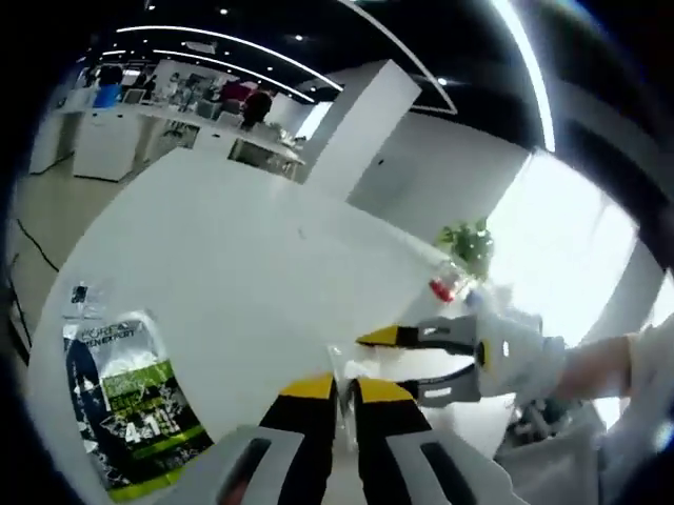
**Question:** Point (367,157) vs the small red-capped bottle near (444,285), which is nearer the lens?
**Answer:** small red-capped bottle near (444,285)

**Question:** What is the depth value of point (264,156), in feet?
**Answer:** 8.0

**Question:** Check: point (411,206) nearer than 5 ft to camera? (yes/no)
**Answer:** No.

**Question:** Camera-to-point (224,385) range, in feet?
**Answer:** 0.5

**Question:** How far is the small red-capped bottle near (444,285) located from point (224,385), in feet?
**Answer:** 0.9

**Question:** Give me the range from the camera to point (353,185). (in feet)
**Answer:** 8.9

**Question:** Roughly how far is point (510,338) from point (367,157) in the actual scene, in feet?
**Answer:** 9.3

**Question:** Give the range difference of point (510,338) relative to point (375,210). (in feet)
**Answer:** -9.5

